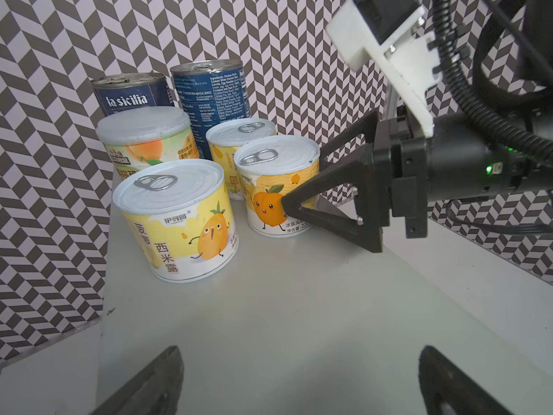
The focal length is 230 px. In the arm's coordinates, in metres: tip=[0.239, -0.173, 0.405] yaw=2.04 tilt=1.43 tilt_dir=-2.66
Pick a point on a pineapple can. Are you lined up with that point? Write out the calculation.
Pineapple can: pixel (230, 134)
Spot straight below the gripper: (301, 408)
Offset right in the image: about -0.065 m
Offset up in the image: about 0.209 m
Image right, in the arm's axes = (cos(yaw), sin(yaw)) = (cos(2.04), sin(2.04)) = (-0.452, 0.892)
Image up, in the arm's axes = (-sin(yaw), cos(yaw)) = (-0.892, -0.452)
Move = offset right * image right + offset up * image up = -0.065 * (-0.452, 0.892) + 0.209 * (-0.892, -0.452) = (-0.157, -0.152) m
Target = tip + move = (0.239, -0.173) + (-0.157, -0.152) = (0.082, -0.325) m
Distance to move = sqrt((-0.157)^2 + (-0.152)^2) = 0.219 m
Lined up (within 0.02 m)? 0.219 >= 0.02, so no
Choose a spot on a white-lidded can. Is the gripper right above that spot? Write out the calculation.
White-lidded can: pixel (171, 199)
Spot straight below the gripper: (301, 408)
Offset right in the image: about -0.082 m
Offset up in the image: about 0.092 m
Image right, in the arm's axes = (cos(yaw), sin(yaw)) = (cos(2.04), sin(2.04)) = (-0.452, 0.892)
Image up, in the arm's axes = (-sin(yaw), cos(yaw)) = (-0.892, -0.452)
Move = offset right * image right + offset up * image up = -0.082 * (-0.452, 0.892) + 0.092 * (-0.892, -0.452) = (-0.045, -0.115) m
Target = tip + move = (0.239, -0.173) + (-0.045, -0.115) = (0.194, -0.288) m
Distance to move = sqrt((-0.045)^2 + (-0.115)^2) = 0.123 m
Lined up (within 0.02 m)? 0.123 >= 0.02, so no
